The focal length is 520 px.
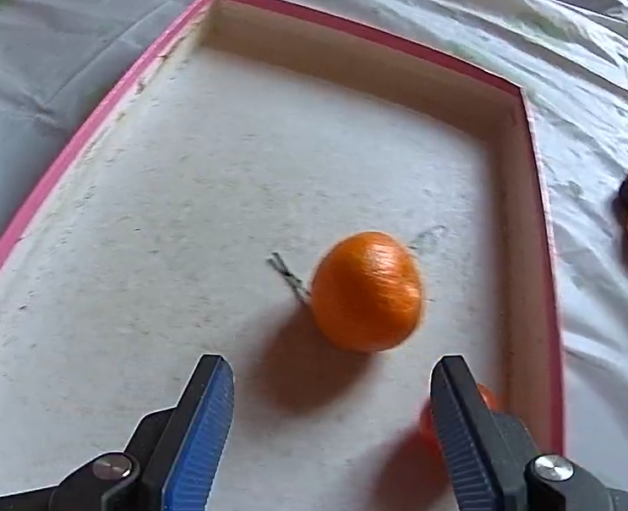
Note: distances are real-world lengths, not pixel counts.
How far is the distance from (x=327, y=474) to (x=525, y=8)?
41.2cm

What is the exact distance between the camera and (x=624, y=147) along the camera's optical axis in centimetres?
32.0

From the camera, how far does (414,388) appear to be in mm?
180

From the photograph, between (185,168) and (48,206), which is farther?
(185,168)

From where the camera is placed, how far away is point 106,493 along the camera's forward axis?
71 millimetres

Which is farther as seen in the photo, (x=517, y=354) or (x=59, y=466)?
(x=517, y=354)

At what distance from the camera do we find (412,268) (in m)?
0.17

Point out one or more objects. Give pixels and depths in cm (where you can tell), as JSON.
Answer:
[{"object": "orange mandarin", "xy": [366, 290], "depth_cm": 15.9}, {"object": "pink-rimmed tray", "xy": [537, 231], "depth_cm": 20.9}, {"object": "tomato", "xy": [428, 425]}]

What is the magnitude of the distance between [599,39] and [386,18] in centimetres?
23.2

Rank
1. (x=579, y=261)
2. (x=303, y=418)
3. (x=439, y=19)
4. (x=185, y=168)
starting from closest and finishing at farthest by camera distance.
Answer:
(x=303, y=418), (x=185, y=168), (x=579, y=261), (x=439, y=19)

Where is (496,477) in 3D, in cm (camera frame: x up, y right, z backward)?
(-3.6, 2.9, -7.5)

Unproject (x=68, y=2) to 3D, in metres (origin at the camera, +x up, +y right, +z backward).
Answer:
(0.162, -0.161, -0.282)

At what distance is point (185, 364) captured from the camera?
16.6 cm

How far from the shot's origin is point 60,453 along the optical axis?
0.14 meters

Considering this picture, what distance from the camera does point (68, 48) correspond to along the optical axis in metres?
0.26

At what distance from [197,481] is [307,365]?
0.09 meters

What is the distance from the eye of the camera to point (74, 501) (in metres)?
0.07

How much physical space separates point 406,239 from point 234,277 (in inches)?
3.01
